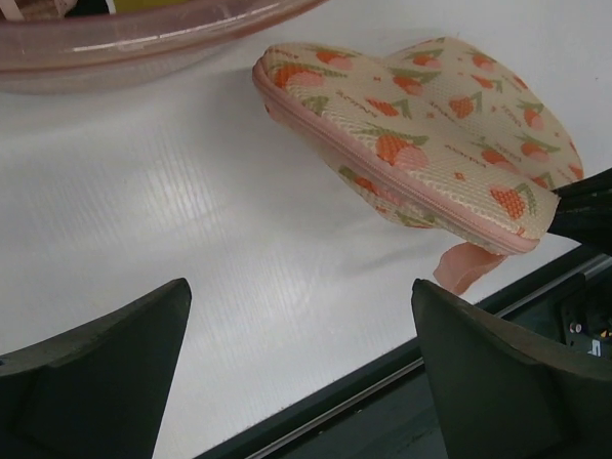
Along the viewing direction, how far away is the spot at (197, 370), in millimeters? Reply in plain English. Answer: The spot at (197, 370) sits 297 millimeters from the camera.
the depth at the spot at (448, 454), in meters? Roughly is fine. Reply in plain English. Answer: The camera is separated from the spot at (448, 454) by 0.11 meters.
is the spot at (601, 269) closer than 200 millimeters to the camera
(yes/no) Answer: No.
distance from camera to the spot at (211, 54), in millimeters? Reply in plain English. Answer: Looking through the camera, the spot at (211, 54) is about 285 millimeters away.
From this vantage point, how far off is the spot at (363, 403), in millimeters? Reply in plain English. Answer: Seen from the camera, the spot at (363, 403) lies at a depth of 364 millimeters.
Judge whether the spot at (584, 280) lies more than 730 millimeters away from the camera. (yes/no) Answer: No.
